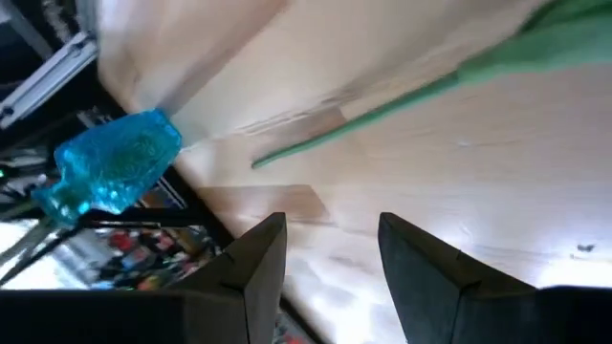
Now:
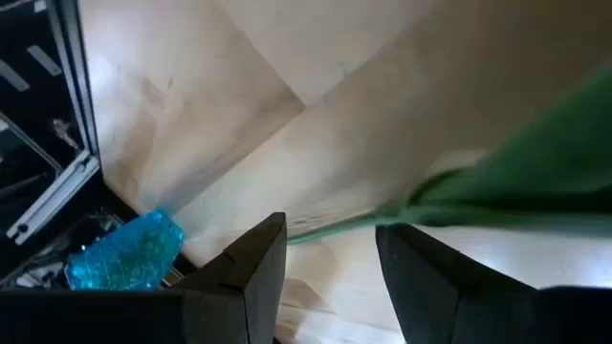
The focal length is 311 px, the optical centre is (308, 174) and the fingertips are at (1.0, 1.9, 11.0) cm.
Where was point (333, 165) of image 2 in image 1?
out of view
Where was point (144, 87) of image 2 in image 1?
out of view
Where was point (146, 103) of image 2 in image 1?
out of view
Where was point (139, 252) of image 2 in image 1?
[134, 149]
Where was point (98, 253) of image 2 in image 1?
[91, 143]
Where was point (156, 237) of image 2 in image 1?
[153, 136]
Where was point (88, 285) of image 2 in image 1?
[80, 170]
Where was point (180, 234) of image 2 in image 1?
[178, 140]
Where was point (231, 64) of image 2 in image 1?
out of view
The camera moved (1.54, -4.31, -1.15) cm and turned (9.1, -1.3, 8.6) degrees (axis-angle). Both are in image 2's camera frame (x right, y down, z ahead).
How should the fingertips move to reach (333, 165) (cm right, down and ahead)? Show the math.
Match in image 1: out of view, so can't triangulate
Estimated depth ≈ 10.3 cm
Right of the camera = (x - centre x) * depth / focal length = (333 - 308) * 10.3 / 311 = 0.8 cm
Down from the camera = (y - centre y) * depth / focal length = (165 - 174) * 10.3 / 311 = -0.3 cm
Offset = (right, down, depth) - fingertips = (0.8, -0.3, 10.3) - (1.0, 1.9, 11.0) = (-0.2, -2.2, -0.7) cm
Between the fingers? no
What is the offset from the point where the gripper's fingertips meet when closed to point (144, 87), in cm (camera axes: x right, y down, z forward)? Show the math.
Match in image 1: out of view, so can't triangulate
Estimated depth ≈ 14.3 cm
Right of the camera = (x - centre x) * depth / focal length = (144 - 308) * 14.3 / 311 = -7.5 cm
Down from the camera = (y - centre y) * depth / focal length = (87 - 174) * 14.3 / 311 = -4.0 cm
Offset = (right, down, depth) - fingertips = (-7.5, -4.0, 14.3) - (1.0, 1.9, 11.0) = (-8.5, -5.9, 3.3) cm
Between the fingers? no
